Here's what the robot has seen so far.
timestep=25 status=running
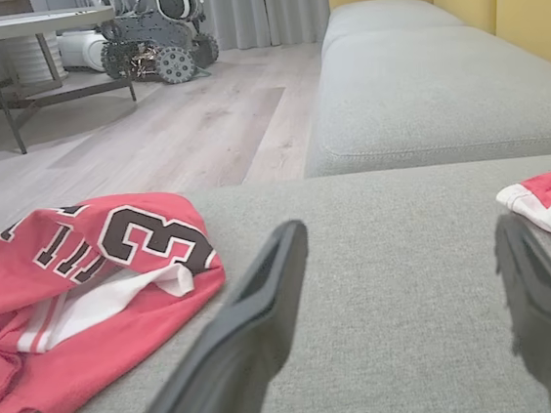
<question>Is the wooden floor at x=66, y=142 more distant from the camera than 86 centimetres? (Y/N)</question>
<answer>Y.</answer>
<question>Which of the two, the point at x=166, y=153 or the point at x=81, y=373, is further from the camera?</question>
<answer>point at x=166, y=153</answer>
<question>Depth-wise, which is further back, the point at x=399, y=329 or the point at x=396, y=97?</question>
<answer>point at x=396, y=97</answer>
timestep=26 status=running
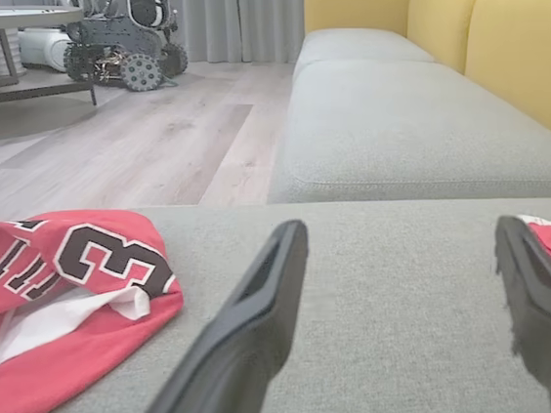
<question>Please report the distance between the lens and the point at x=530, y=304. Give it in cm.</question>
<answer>7.7</answer>
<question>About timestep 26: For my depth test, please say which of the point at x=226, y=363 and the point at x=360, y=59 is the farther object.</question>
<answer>point at x=360, y=59</answer>
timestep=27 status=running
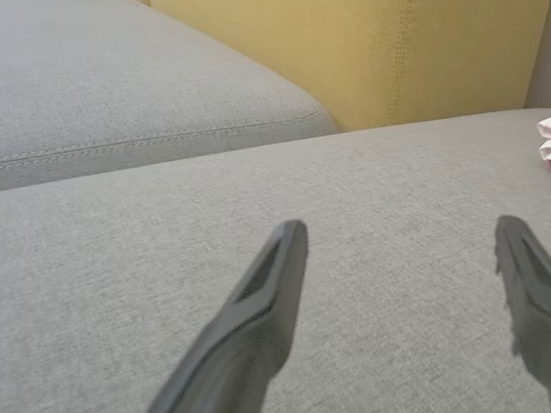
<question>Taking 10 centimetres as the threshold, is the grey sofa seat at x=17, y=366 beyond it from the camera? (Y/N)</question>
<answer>Y.</answer>
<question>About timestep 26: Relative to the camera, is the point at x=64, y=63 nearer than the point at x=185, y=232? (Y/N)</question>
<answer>N.</answer>
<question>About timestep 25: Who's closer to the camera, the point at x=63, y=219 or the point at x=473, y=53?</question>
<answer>point at x=63, y=219</answer>
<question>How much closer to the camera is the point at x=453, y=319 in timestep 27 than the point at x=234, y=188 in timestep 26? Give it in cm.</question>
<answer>137.5</answer>
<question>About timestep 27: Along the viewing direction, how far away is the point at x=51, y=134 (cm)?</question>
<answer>50.6</answer>
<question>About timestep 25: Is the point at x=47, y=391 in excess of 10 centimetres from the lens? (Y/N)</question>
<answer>Y.</answer>
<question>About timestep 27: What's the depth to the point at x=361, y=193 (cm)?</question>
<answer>30.3</answer>
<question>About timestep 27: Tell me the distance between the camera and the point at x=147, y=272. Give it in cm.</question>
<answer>23.9</answer>
